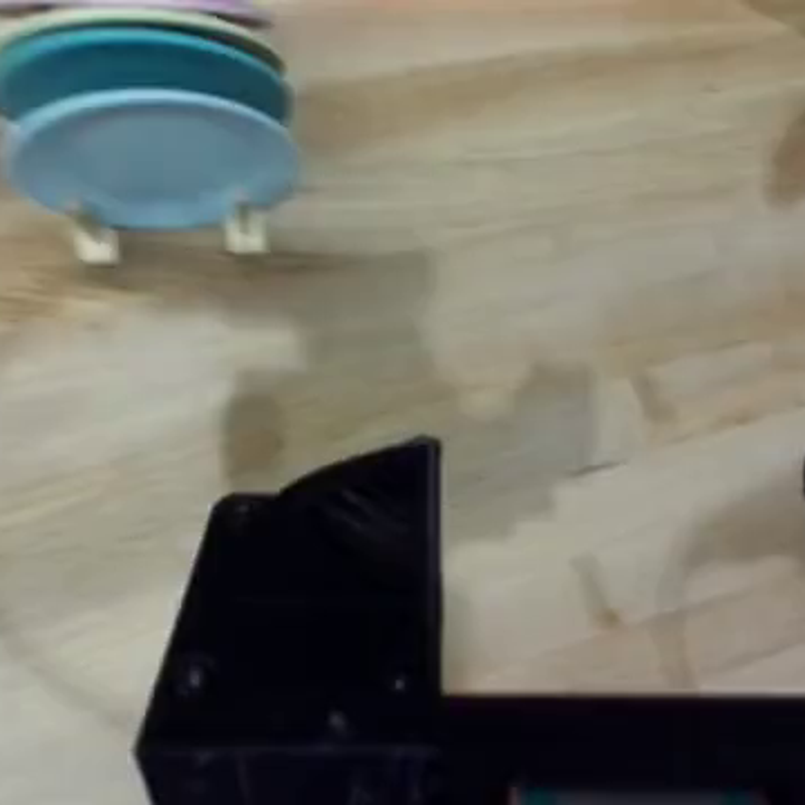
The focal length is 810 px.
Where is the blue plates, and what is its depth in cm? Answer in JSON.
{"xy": [148, 124], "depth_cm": 30.1}
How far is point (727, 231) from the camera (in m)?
0.475
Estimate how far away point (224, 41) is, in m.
0.299
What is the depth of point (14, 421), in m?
0.383
